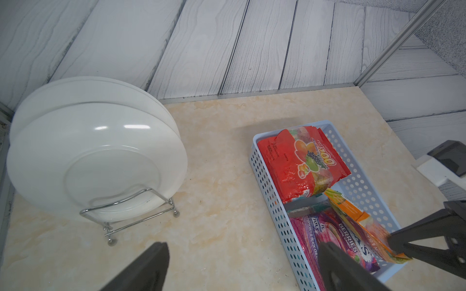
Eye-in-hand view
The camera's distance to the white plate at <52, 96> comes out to eighteen centimetres.
